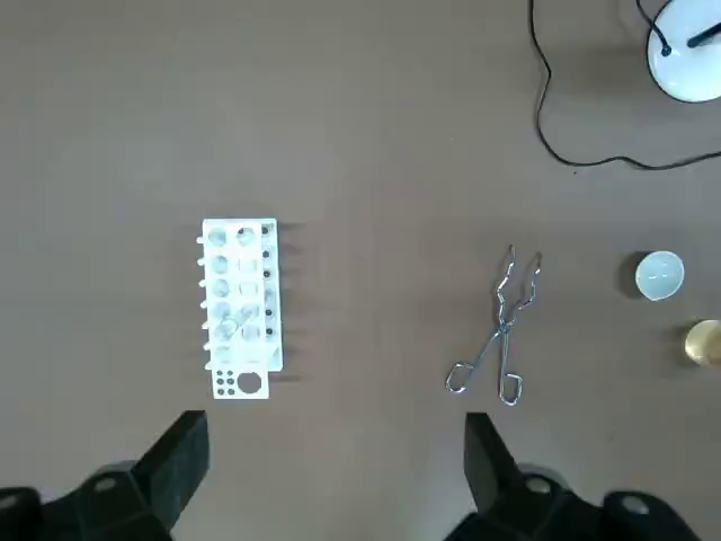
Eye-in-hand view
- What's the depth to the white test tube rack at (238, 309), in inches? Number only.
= 20.9
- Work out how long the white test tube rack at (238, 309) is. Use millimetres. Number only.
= 225
